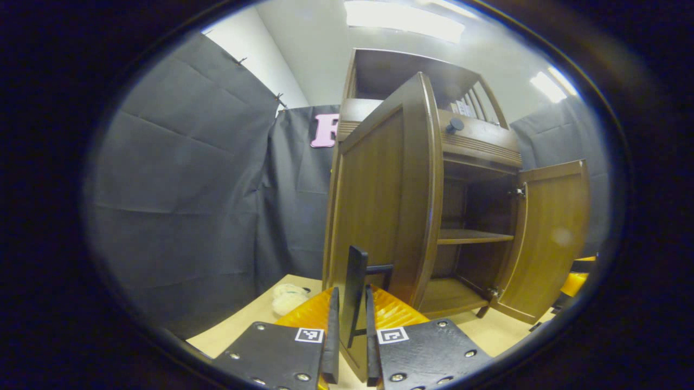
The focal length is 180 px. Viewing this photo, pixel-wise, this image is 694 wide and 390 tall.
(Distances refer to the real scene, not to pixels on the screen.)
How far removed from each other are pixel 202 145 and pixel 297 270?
43.56 inches

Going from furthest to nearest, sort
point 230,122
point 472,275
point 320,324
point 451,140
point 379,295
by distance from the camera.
point 230,122, point 472,275, point 451,140, point 379,295, point 320,324

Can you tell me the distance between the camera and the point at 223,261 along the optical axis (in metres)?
0.774

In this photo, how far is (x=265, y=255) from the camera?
1.083 m

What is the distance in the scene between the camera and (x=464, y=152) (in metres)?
0.371

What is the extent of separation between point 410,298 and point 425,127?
190 millimetres

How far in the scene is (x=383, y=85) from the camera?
728 millimetres

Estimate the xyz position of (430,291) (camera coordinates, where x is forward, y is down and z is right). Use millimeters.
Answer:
(538, 423, 340)

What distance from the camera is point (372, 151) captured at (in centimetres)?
26.9

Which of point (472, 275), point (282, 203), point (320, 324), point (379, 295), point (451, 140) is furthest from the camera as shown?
point (282, 203)

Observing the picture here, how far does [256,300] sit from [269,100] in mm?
1634

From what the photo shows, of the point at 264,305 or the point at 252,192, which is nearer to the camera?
the point at 264,305

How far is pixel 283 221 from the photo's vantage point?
3.787 ft

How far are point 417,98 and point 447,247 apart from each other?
78.6cm

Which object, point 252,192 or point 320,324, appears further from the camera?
point 252,192

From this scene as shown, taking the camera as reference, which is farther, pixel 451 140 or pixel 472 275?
pixel 472 275

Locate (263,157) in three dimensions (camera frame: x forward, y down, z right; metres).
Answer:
(1.211, -0.350, -0.629)

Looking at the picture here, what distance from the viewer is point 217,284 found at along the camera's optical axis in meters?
0.686

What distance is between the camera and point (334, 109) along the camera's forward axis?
127.3cm

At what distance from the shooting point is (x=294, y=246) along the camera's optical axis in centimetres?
113.4

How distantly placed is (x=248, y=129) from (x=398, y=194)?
124.7 cm

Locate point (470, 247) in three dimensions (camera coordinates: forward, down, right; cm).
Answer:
(60.1, 25.3, 56.6)

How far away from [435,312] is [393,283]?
1.413ft
